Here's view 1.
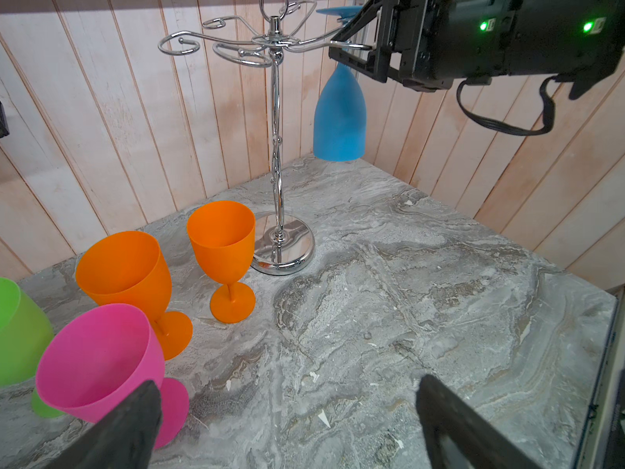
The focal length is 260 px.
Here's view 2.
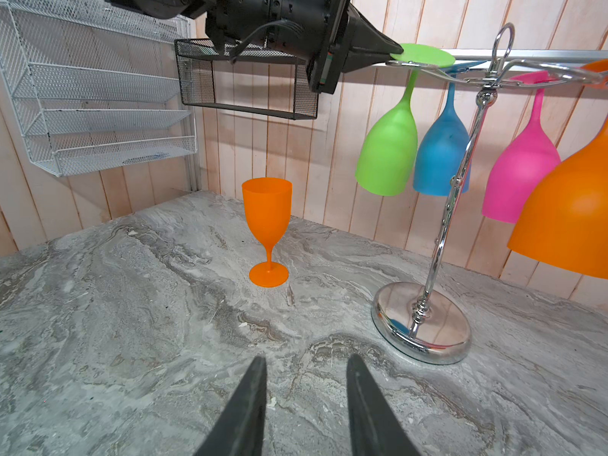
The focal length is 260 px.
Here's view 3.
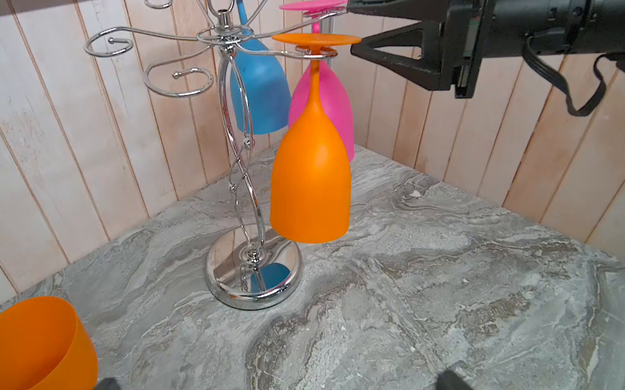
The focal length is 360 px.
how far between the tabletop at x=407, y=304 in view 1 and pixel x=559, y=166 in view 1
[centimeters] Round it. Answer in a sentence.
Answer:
The distance of the tabletop at x=407, y=304 in view 1 from pixel x=559, y=166 in view 1 is about 42 cm.
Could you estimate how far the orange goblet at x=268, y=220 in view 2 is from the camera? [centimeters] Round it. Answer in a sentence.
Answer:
The orange goblet at x=268, y=220 in view 2 lies at roughly 40 cm from the camera.
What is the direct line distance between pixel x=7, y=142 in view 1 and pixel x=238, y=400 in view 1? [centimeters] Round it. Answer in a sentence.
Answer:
The direct distance between pixel x=7, y=142 in view 1 and pixel x=238, y=400 in view 1 works out to 49 cm.
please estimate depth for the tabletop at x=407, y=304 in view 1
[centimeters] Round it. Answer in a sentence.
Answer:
From where the picture was taken, the tabletop at x=407, y=304 in view 1 is about 47 cm away.
